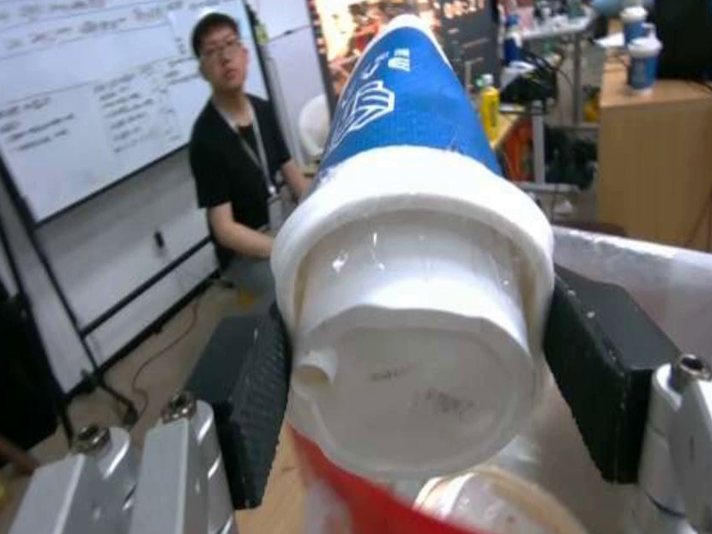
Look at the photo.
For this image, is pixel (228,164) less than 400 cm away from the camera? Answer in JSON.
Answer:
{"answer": true}
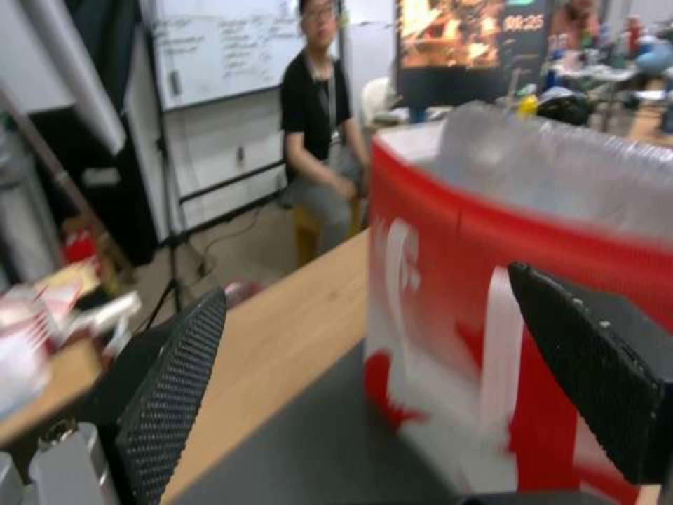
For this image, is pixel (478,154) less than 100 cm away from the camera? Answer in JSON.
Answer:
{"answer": true}
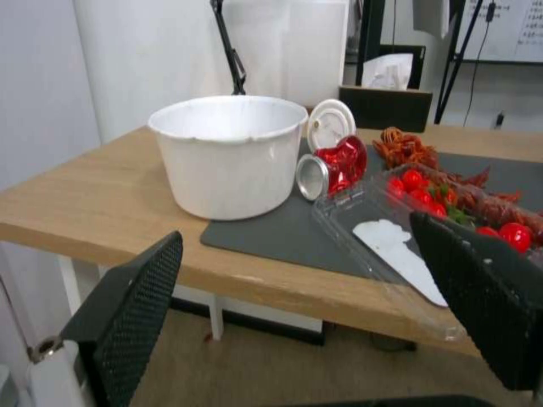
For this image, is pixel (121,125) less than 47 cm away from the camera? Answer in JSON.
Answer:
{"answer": false}
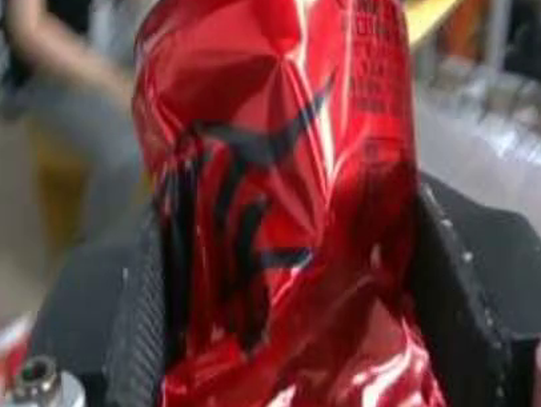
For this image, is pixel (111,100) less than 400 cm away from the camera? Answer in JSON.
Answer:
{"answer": true}
